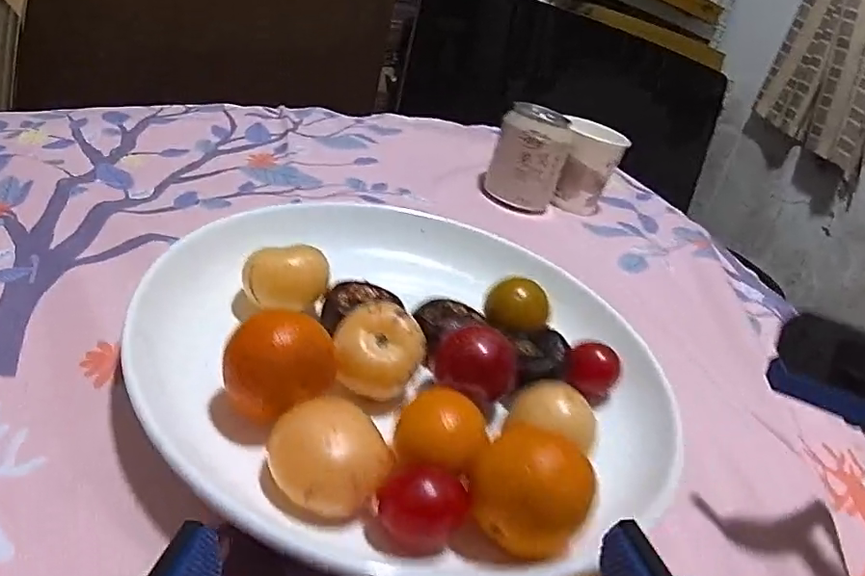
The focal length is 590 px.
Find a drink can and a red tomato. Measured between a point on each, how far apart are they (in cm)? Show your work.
Drink can: pixel (531, 153), depth: about 48.3 cm
Red tomato: pixel (418, 506), depth: about 19.4 cm
Offset in the image plane: about 26.0 cm
Depth offset = 48.3 - 19.4 = 28.9 cm
Distance = sqrt(offset in the image plane^2 + depth offset^2) = sqrt(26.0^2 + 28.9^2) = 38.9 cm
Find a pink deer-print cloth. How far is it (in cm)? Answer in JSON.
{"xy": [7, 236], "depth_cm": 30.6}
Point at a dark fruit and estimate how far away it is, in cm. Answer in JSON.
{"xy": [344, 297], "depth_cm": 28.2}
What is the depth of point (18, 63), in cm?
92.1
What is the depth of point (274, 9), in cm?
108.7
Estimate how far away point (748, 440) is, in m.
0.315
